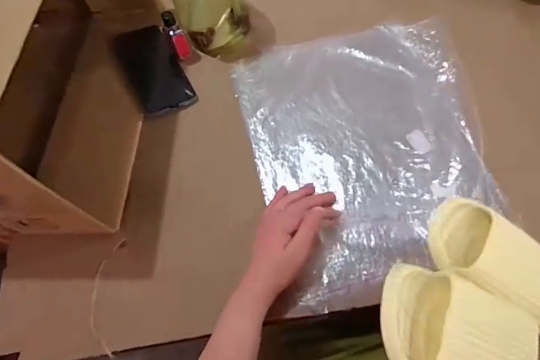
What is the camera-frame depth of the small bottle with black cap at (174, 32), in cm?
63.6
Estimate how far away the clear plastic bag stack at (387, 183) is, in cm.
58.5
